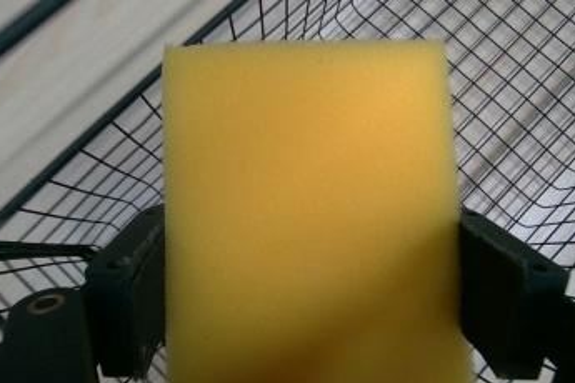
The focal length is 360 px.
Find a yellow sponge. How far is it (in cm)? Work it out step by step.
Position in the image: (310, 208)
Edge pixels: (167, 223), (457, 219)
Size in the image = sqrt((457 - 167)^2 + (223 - 219)^2) = 290 px
Physical size ≈ 6.5 cm
Depth = focal length * physical size / size in the image = 360 * 6.5 / 290 = 8.1 cm
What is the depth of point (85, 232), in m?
0.179
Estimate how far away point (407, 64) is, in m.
0.081
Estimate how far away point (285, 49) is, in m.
0.080
